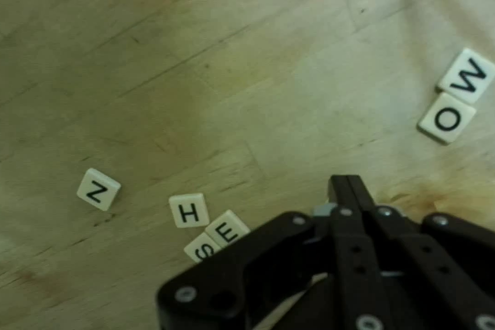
To grasp the tile @ (99, 187), what opening width is needed (mm)? No need to be exact.
19 millimeters.
Give the depth of the tile @ (99, 187) relative to the camera. Report lengths in mm. No need to be exact.
182 millimeters.
